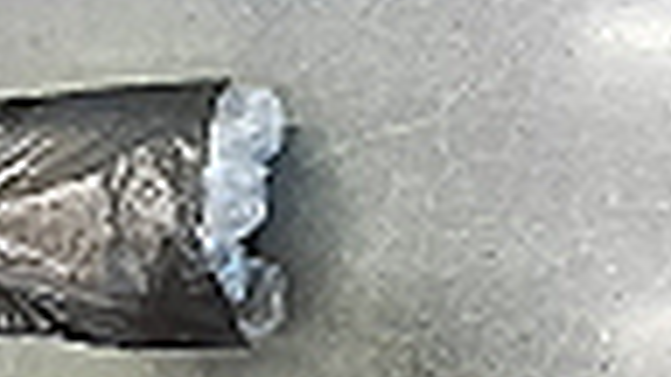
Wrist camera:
Is the surface at (x=625, y=268) more in the foreground than the surface at (x=269, y=3)? (Y/N) Answer: Y
In this picture, how far from the camera is the surface at (x=220, y=17)? Answer: ~81.1 cm
Of the surface at (x=541, y=3) and the surface at (x=108, y=366), which sits deeper in the scene? Answer: the surface at (x=108, y=366)
How far is the surface at (x=555, y=261) from me, looking through this camera? Answer: ~53.1 cm
